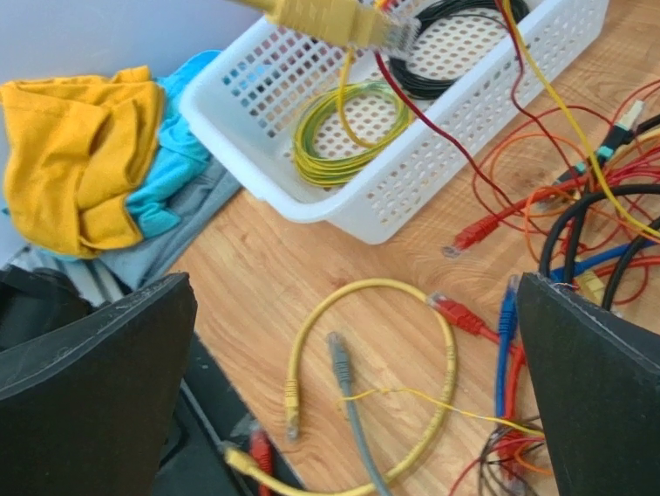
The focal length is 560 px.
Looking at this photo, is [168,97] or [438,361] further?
[168,97]

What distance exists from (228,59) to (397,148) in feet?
0.821

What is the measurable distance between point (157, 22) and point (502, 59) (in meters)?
0.470

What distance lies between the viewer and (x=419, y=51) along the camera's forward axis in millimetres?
560

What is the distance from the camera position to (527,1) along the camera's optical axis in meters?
0.520

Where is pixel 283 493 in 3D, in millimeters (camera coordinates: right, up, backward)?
(-30, -161, -377)

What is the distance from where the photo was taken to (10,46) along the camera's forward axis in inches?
23.94

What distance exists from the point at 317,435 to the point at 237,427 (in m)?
0.075

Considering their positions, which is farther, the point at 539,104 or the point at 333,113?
the point at 333,113

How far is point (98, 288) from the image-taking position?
1.954 ft

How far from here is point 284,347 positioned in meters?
0.449

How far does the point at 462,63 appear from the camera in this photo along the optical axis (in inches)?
20.55

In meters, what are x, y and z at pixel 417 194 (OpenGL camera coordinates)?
(0.067, 0.041, -0.428)

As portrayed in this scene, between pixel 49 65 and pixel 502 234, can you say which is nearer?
pixel 502 234

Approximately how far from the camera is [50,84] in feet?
2.069

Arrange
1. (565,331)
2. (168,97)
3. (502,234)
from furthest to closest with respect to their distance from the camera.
1. (168,97)
2. (502,234)
3. (565,331)

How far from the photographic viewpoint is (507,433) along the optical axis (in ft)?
1.085

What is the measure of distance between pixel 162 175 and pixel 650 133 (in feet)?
1.430

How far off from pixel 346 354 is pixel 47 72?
1.588 feet

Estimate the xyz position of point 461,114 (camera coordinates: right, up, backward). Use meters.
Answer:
(0.094, 0.094, -0.391)

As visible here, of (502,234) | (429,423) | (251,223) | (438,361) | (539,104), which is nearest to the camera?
(429,423)

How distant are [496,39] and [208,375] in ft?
1.312

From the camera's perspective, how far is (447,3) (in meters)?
0.561
